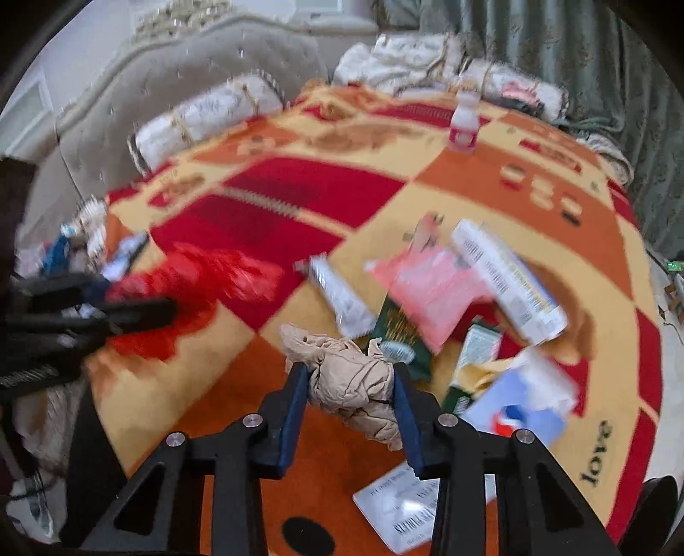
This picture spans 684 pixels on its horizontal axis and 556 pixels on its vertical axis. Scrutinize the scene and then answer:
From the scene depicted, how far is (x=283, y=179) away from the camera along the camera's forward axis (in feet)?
1.093

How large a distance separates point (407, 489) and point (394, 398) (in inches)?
2.23

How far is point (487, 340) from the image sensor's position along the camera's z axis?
0.507 feet

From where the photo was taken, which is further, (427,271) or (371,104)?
(371,104)

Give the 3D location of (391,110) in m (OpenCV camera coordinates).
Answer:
(0.115, -0.473, 0.513)

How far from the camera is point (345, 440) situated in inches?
5.84

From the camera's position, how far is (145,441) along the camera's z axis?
145mm

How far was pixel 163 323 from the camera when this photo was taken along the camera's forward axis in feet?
0.383

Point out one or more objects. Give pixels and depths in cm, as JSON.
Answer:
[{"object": "green packet", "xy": [398, 337], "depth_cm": 17.3}, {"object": "printed card", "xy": [398, 509], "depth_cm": 10.1}, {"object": "pink packet", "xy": [426, 291], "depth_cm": 16.6}, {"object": "crumpled tan paper wad", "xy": [354, 385], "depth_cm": 9.4}, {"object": "long white box", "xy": [509, 281], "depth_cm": 17.6}, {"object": "tube", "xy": [343, 299], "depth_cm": 19.2}]

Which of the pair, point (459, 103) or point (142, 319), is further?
point (459, 103)

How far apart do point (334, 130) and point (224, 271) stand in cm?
44.9

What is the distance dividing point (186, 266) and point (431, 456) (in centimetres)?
14.0

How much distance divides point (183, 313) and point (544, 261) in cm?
31.1

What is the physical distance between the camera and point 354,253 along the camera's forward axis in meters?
0.237

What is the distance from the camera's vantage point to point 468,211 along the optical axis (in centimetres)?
26.2

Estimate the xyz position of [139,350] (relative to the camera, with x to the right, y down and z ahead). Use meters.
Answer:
(-0.115, 0.026, 0.114)

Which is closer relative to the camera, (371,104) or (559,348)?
(559,348)

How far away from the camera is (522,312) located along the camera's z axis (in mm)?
165
